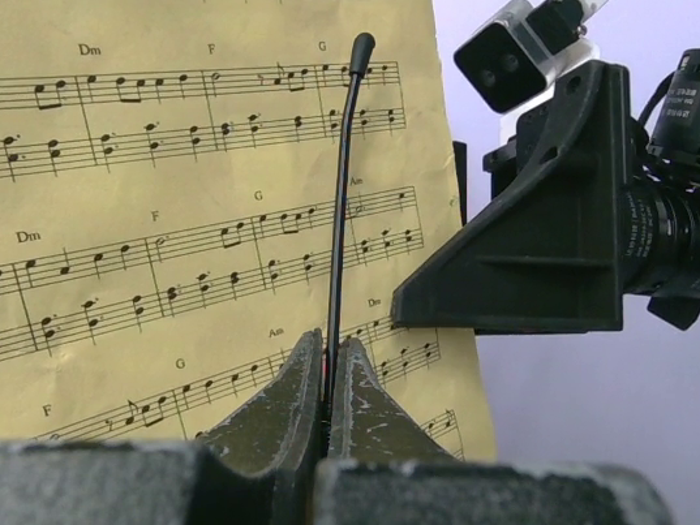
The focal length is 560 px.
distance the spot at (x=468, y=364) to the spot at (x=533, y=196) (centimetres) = 6.9
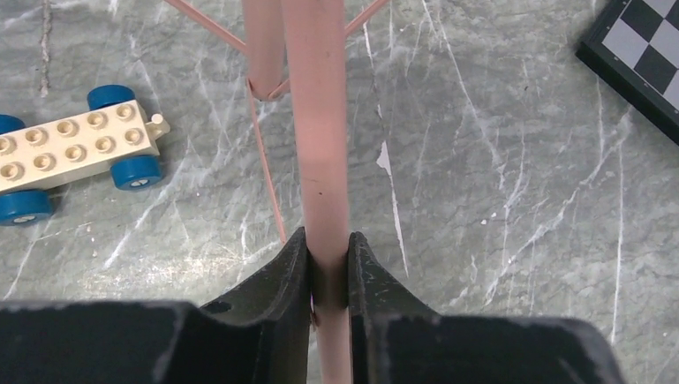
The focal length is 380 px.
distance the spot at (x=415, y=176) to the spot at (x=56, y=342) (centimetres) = 26.8
